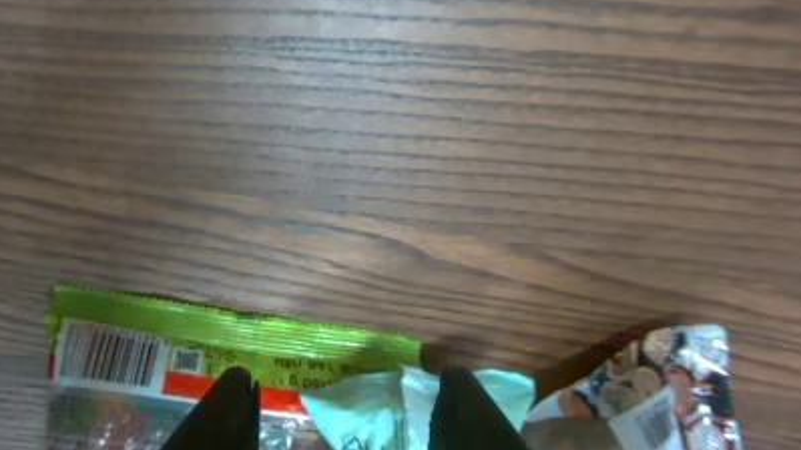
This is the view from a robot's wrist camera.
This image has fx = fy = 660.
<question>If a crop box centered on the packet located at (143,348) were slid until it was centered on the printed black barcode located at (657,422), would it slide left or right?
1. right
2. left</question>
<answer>1. right</answer>
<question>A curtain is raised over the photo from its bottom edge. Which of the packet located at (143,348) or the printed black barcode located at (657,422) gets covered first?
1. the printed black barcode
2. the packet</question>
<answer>1. the printed black barcode</answer>
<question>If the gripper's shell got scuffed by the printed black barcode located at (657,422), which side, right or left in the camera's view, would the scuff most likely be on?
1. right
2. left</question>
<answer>1. right</answer>
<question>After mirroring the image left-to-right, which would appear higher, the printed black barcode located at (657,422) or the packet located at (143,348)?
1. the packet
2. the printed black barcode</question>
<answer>1. the packet</answer>
